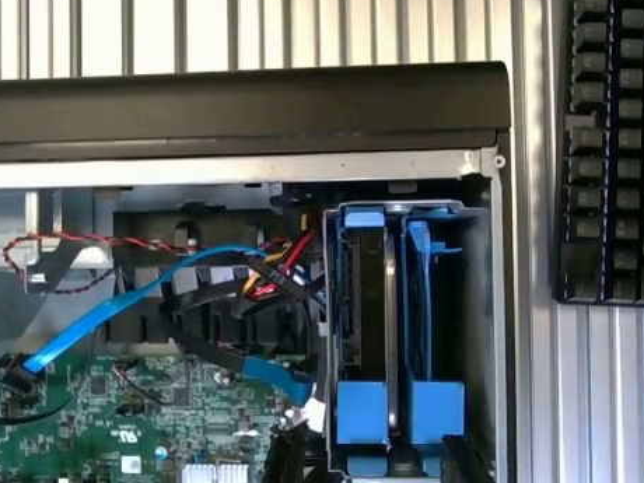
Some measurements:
Along the camera's viewing axis, the drive cage at pixel (x=480, y=321) is 10 inches out.
The camera depth at the disk at pixel (x=366, y=321) is 9 inches.
From where the picture was taken, pixel (x=466, y=252) is about 10 inches away.
The image puts pixel (x=513, y=349) at a depth of 9 inches.
Pixel (x=339, y=228) has a depth from the camera of 9 inches.
Pixel (x=604, y=451) is at a depth of 15 inches.
Checking pixel (x=567, y=318) against pixel (x=111, y=338), the one with less depth is pixel (x=111, y=338).
Relative to the camera, pixel (x=381, y=130) sits at a depth of 9 inches.
